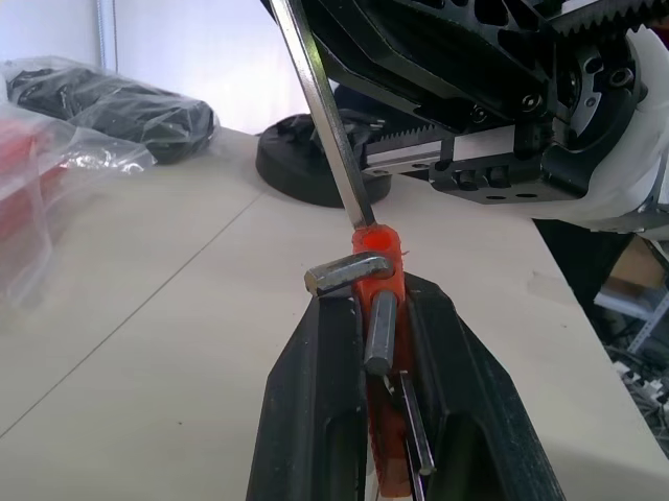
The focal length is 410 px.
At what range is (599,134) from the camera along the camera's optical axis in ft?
0.339

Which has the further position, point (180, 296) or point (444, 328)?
point (180, 296)

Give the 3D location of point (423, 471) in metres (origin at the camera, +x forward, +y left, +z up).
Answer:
(0.061, -0.014, -0.033)

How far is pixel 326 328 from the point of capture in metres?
0.069

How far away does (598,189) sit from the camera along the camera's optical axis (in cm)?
12.1

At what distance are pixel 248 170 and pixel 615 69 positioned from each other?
509mm

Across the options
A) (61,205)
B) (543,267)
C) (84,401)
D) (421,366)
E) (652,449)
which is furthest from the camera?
(543,267)

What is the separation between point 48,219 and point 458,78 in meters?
0.375

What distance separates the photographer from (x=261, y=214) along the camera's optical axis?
0.465 meters

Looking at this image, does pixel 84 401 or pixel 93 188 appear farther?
pixel 93 188

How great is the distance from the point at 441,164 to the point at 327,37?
5.2 centimetres

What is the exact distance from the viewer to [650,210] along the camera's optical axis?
14.6cm

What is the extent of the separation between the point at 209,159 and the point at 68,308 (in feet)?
1.112

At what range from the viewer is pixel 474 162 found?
10.9 centimetres

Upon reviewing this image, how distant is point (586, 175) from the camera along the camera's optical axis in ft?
0.358

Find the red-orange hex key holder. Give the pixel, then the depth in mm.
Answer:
(377, 238), 82 mm

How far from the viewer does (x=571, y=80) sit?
10.4 centimetres

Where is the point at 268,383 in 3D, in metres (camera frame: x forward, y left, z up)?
(0.066, 0.010, -0.021)
